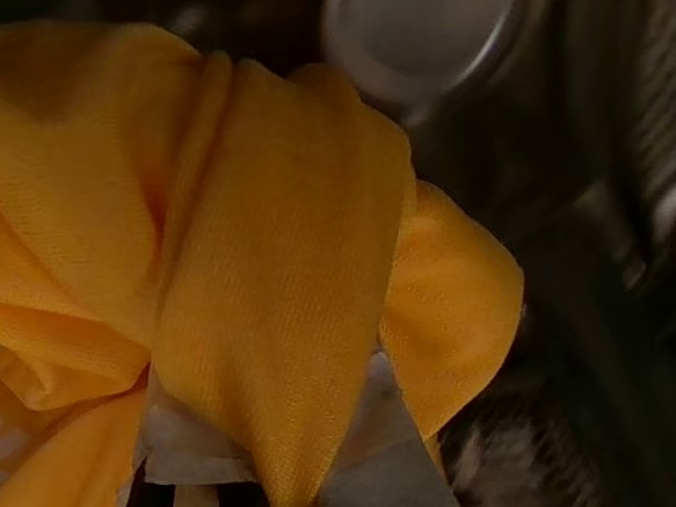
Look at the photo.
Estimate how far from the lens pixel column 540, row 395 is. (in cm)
52.2 cm
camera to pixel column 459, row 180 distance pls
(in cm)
55.4 cm
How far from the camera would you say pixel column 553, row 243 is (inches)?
21.8 in
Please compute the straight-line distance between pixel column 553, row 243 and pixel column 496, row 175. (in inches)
2.4 in
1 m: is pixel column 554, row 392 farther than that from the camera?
no
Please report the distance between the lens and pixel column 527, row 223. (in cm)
56.0 cm
